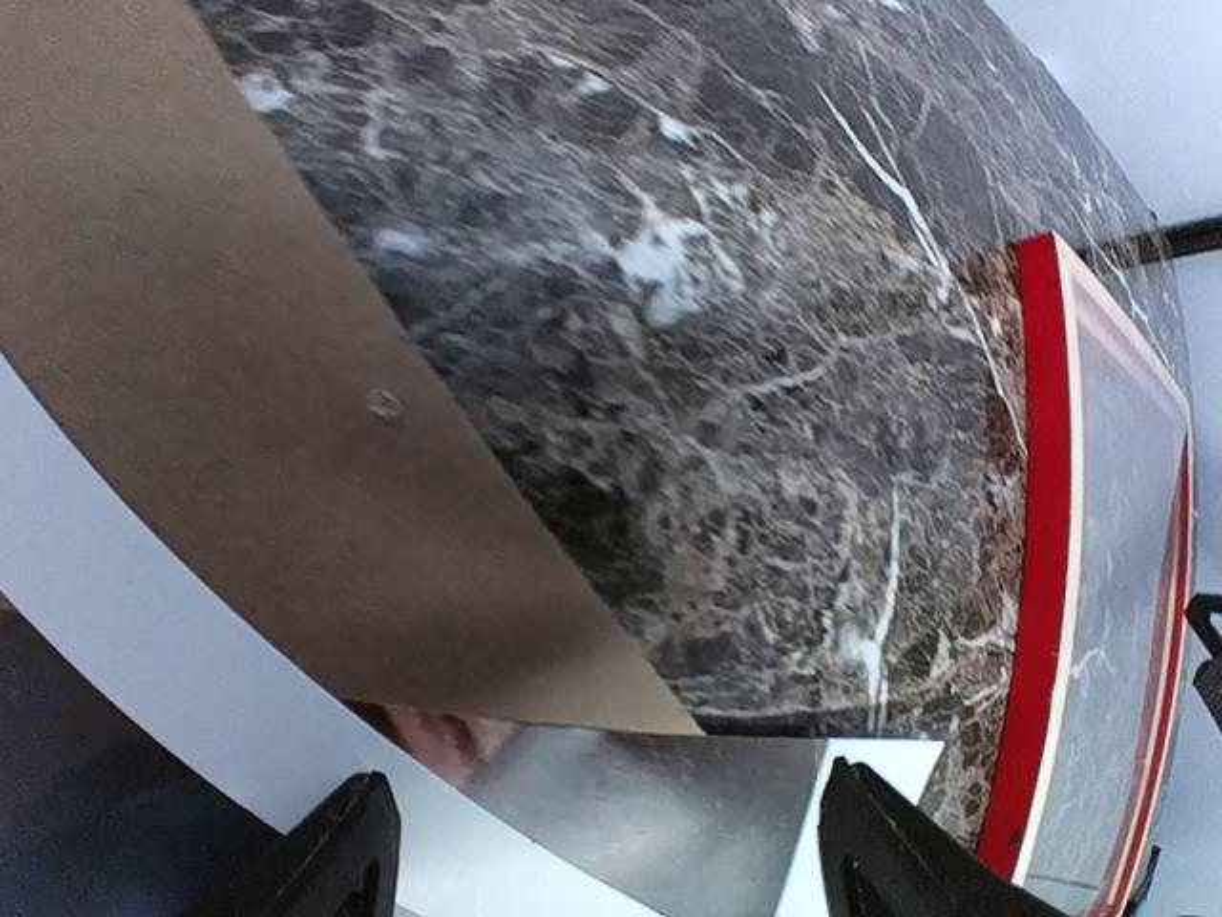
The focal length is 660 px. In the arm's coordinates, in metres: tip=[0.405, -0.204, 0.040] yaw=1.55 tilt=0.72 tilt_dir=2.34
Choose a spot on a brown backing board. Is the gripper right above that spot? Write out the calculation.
Brown backing board: at (209, 384)
Where the gripper would land: (544, 762)
Gap right in the image ≈ -0.056 m
Gap up in the image ≈ 0.066 m
Image right, in the arm's axes = (cos(yaw), sin(yaw)) = (cos(1.55), sin(1.55)) = (0.021, 1.000)
Image up, in the arm's axes = (-sin(yaw), cos(yaw)) = (-1.000, 0.021)
Move = gap right × image right + gap up × image up = -0.056 × (0.021, 1.000) + 0.066 × (-1.000, 0.021) = (-0.067, -0.055) m
New position = tip + move = (0.405, -0.204) + (-0.067, -0.055) = (0.338, -0.259) m
Distance to move = √((-0.067)² + (-0.055)²) = 0.087 m
Lined up (within 0.02 m)? 0.087 ≥ 0.02, so no
